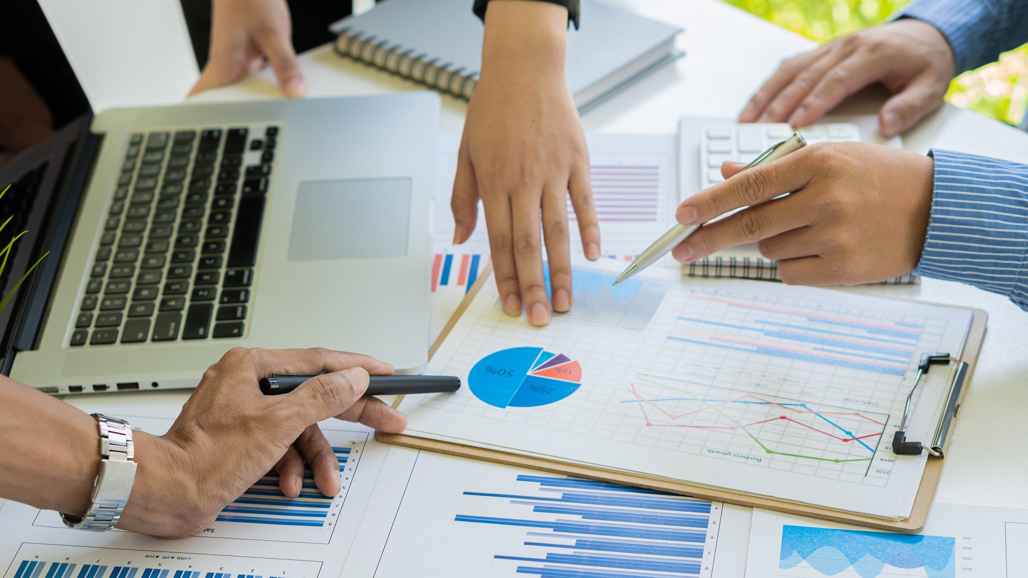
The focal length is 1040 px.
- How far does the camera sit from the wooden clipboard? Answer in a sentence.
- That's 562 mm.
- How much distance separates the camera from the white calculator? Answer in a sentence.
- It's about 760 mm away.
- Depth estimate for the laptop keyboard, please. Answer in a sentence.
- The laptop keyboard sits about 717 mm away.
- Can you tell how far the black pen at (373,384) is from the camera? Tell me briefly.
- 598 mm.
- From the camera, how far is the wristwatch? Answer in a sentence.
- It's roughly 524 mm from the lens.
